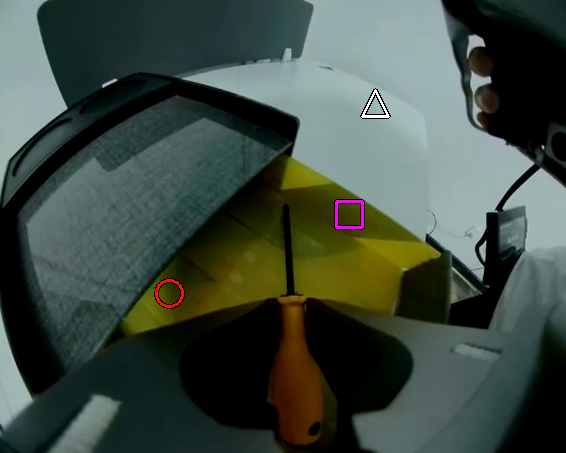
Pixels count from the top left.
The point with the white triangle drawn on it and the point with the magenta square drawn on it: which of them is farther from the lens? the point with the white triangle drawn on it
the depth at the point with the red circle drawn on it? 10.7 centimetres
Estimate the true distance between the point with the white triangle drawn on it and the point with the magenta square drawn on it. 48.5 centimetres
